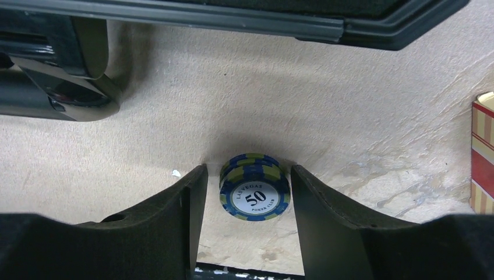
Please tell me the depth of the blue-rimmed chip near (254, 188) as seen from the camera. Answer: About 13.7 centimeters.
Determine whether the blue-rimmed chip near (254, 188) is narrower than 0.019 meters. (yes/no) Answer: No.
